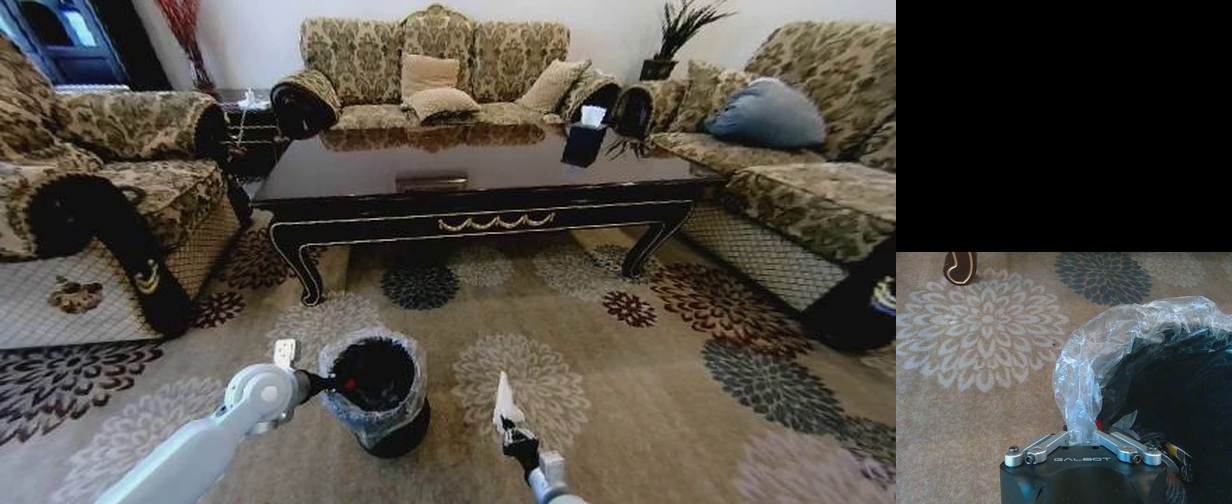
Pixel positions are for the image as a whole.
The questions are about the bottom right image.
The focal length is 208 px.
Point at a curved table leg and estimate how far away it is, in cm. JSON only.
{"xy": [959, 266], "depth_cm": 57.6}
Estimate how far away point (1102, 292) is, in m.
0.716
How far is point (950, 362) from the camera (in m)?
0.493
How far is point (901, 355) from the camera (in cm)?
48.0
